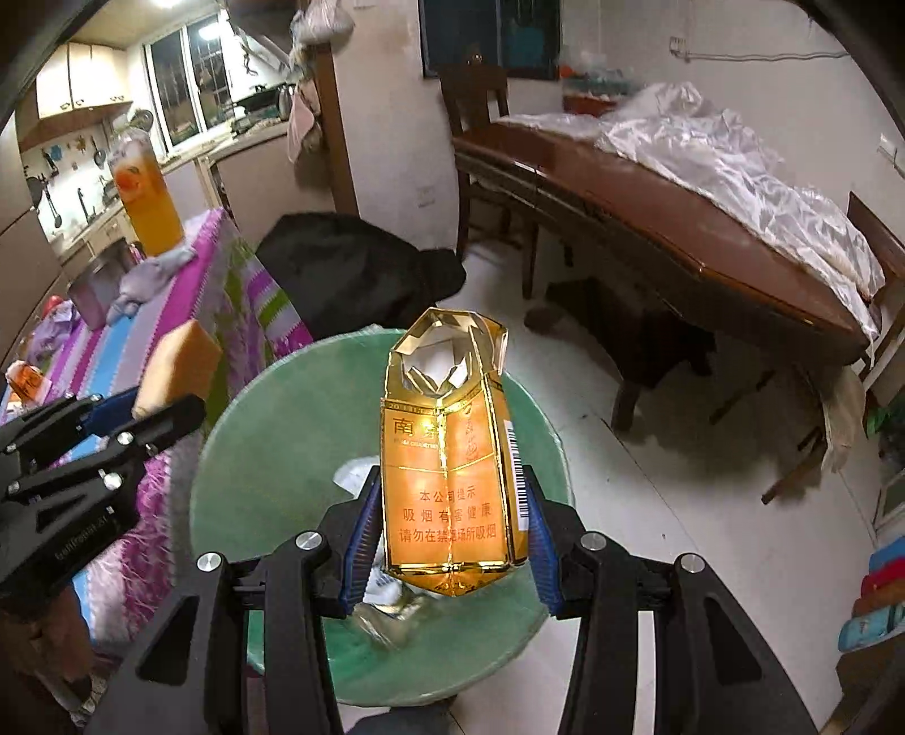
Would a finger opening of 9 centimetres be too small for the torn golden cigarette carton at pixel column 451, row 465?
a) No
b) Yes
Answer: a)
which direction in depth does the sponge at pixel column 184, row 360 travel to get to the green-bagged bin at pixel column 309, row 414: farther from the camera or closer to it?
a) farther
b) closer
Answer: a)
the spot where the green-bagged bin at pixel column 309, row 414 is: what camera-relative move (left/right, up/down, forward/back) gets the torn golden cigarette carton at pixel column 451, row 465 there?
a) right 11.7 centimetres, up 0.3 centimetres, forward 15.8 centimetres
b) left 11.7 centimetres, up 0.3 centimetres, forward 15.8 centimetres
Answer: b)
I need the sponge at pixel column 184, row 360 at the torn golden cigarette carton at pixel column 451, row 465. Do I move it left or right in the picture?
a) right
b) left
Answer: a)
